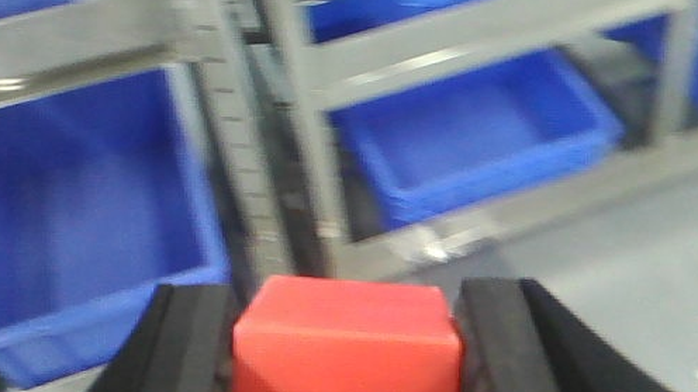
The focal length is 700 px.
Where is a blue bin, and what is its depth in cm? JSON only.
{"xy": [439, 146], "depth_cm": 128.7}
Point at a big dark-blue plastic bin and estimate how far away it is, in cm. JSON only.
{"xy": [86, 205], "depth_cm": 128.1}
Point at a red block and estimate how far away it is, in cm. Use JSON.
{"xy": [346, 381], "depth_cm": 10.4}
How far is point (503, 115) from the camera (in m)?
1.350
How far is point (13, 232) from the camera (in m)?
1.220
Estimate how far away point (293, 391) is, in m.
0.104
